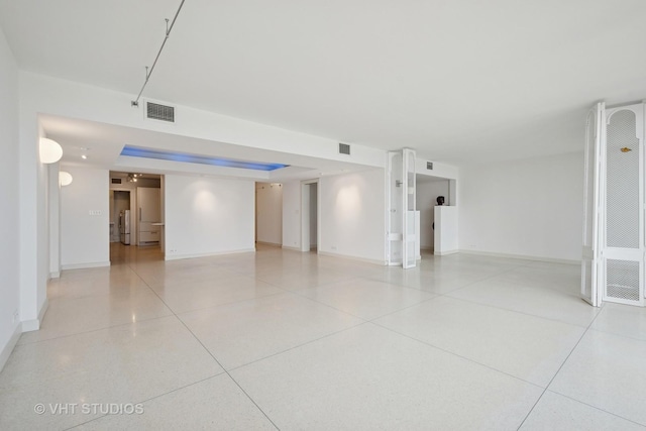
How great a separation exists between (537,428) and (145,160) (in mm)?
8988

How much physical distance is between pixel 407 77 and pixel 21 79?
458 centimetres

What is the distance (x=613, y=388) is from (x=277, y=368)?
2736 mm

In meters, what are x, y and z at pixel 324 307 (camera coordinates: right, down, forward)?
(0.02, 1.38, 4.25)

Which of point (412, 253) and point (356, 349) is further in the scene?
point (412, 253)

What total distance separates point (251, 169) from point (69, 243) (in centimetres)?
536

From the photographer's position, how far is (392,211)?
7895mm

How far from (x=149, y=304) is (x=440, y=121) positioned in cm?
582

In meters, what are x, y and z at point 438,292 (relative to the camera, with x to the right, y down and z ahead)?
(2.08, 1.38, 5.09)

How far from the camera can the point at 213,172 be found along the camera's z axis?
8.90m

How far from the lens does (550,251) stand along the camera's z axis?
27.1ft

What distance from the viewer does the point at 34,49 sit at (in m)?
2.92

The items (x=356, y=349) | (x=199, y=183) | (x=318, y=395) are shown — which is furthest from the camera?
(x=199, y=183)

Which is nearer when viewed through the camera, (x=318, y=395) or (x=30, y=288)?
(x=318, y=395)

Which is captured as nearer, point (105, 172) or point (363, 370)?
point (363, 370)

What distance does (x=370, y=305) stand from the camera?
4.35 meters

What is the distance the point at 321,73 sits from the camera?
11.1ft

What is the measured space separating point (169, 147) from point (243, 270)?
343cm

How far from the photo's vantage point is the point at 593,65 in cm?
323

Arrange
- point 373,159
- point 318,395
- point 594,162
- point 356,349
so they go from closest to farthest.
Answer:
point 318,395 → point 356,349 → point 594,162 → point 373,159

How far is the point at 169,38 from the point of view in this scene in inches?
108

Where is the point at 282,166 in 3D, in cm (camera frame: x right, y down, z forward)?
(-143, -173, 991)

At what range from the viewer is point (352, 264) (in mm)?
7926
